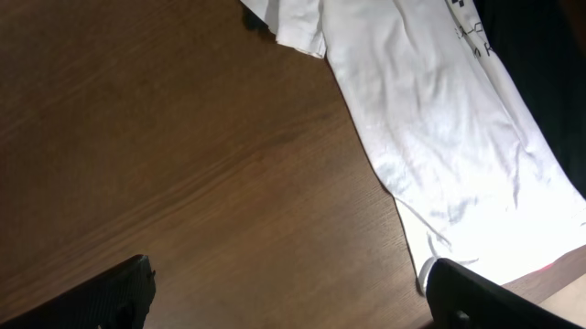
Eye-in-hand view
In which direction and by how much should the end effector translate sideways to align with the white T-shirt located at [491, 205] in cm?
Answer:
right 25.8 centimeters
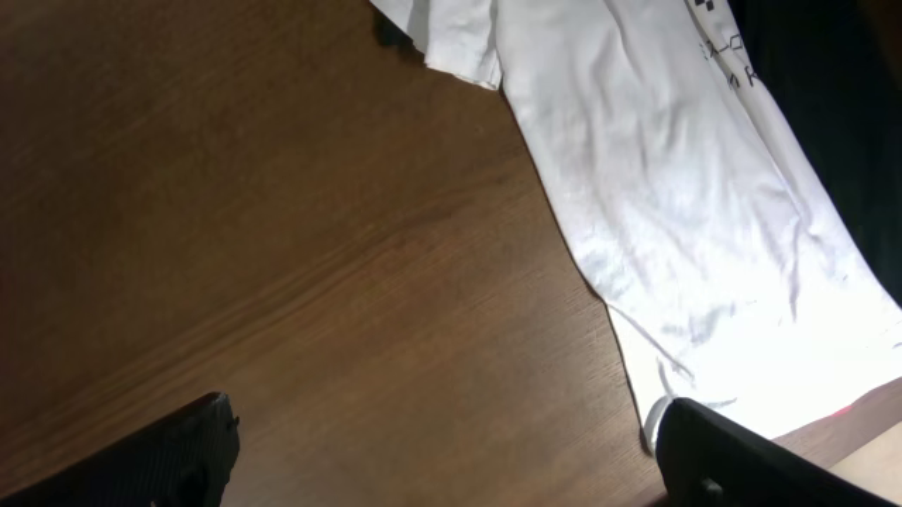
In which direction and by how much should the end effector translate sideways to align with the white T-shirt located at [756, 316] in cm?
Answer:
right 25.8 centimeters
